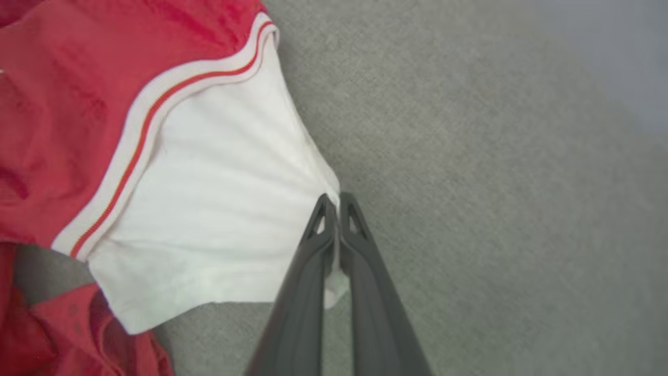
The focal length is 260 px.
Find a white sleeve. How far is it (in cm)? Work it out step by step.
Location: (219, 209)
Edge pixels: (131, 333), (293, 104)
Size in pixels = √((293 − 131)² + (333 − 104)²) = 281 px
Real size ≈ 13.2 cm
Distance = focal length × real size ÷ size in pixels = 260 × 13.2 ÷ 281 = 12.2 cm
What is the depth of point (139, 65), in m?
0.125
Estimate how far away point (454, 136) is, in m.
0.150
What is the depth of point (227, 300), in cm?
12.8
